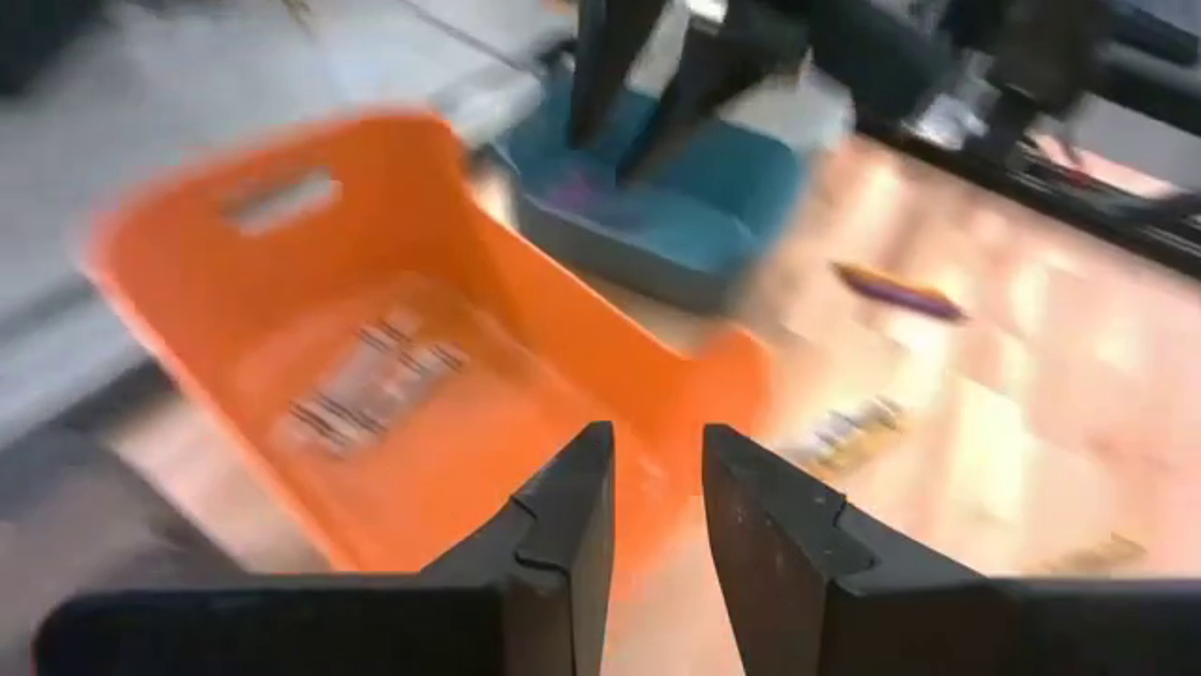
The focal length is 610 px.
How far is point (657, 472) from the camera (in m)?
0.346
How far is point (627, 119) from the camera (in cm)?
49.1
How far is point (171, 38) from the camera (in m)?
2.082
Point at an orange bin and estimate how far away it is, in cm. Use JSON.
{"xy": [402, 355], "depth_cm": 37.3}
